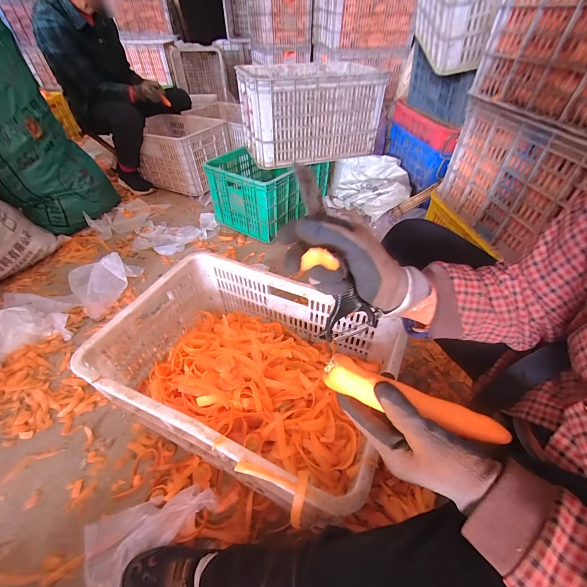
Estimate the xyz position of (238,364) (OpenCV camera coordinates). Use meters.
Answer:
(-0.111, 0.143, 0.564)

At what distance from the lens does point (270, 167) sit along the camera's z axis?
1.077 metres

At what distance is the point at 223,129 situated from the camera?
1434mm

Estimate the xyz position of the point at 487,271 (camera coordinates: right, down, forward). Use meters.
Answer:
(0.239, -0.027, 0.343)

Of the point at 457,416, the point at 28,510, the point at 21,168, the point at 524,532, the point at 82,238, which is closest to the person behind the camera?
the point at 524,532

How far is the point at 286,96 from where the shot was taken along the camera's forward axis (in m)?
0.936

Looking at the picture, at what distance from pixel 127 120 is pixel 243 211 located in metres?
0.728

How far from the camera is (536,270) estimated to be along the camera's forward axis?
0.963 ft

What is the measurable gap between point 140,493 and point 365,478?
19.07 inches

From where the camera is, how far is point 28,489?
22.59 inches

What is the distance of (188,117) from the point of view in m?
1.573

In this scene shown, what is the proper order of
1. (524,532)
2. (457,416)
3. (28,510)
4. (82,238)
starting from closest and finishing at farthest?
(524,532), (457,416), (28,510), (82,238)

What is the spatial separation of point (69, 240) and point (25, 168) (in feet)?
0.924

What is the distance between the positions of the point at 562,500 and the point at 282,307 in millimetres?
524

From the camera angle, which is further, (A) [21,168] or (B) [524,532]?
(A) [21,168]

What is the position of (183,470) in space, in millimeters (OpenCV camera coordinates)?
(-230, 371, 584)

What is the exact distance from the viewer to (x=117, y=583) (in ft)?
1.524

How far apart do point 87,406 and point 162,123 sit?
1.619 m

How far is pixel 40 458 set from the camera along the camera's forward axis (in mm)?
614

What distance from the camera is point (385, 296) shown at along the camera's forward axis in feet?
0.999

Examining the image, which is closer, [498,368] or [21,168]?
[498,368]

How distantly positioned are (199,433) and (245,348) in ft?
0.718

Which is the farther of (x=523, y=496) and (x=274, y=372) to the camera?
(x=274, y=372)
